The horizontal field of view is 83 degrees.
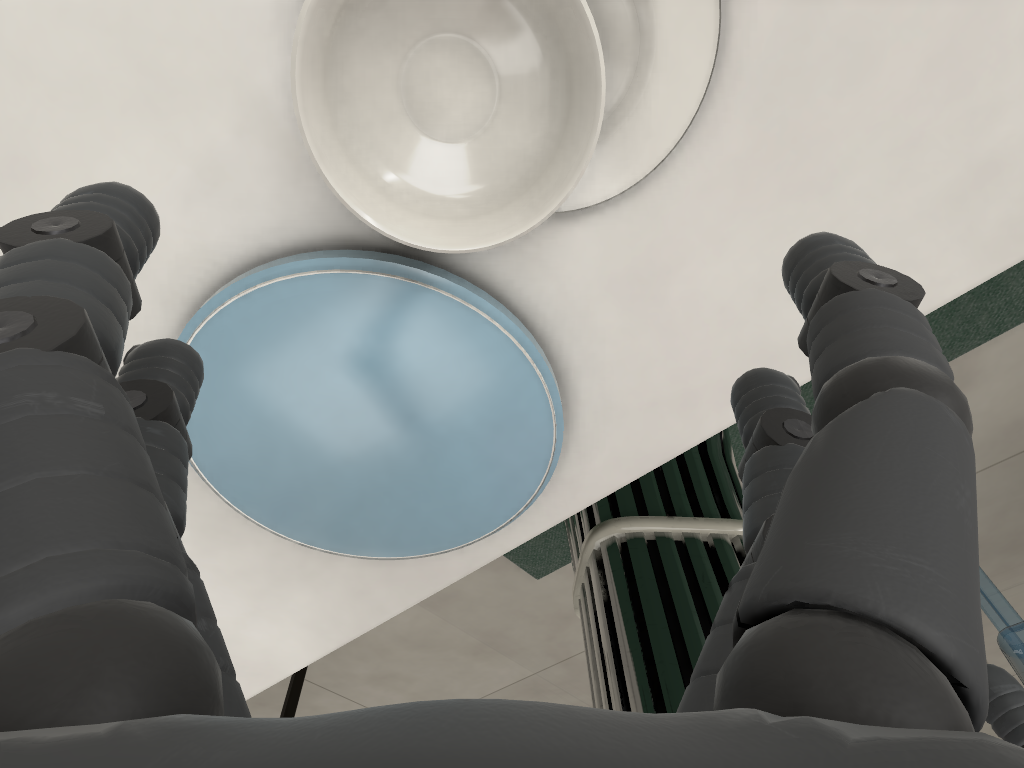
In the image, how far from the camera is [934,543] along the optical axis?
53 mm

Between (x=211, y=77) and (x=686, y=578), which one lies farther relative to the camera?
(x=686, y=578)

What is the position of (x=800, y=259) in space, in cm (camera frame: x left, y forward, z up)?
(-6.1, 12.2, 2.6)

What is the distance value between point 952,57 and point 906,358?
0.28 m

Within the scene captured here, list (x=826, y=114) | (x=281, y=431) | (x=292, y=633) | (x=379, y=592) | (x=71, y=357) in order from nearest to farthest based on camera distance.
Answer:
(x=71, y=357)
(x=826, y=114)
(x=281, y=431)
(x=379, y=592)
(x=292, y=633)

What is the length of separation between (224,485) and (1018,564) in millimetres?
2248

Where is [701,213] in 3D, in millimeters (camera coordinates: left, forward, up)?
(-101, 307, 91)

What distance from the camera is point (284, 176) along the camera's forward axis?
0.952 feet

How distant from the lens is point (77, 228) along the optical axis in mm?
95

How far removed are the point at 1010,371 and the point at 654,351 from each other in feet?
4.66

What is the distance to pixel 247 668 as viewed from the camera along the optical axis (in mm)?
564

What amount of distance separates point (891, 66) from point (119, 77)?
355 millimetres

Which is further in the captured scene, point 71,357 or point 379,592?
point 379,592

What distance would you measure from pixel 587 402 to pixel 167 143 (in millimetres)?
272

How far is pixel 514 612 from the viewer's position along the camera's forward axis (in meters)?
1.82

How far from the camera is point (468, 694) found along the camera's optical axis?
6.978ft

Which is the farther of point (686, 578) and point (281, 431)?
point (686, 578)

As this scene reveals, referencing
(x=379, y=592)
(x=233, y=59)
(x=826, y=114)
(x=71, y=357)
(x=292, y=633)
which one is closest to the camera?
(x=71, y=357)

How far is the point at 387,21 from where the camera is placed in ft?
0.76

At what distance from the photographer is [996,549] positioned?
1702mm

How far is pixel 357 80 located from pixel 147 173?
0.13 meters

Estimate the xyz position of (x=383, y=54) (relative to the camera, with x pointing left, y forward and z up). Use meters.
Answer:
(0.053, 0.240, 0.137)

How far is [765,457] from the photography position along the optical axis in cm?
12.1
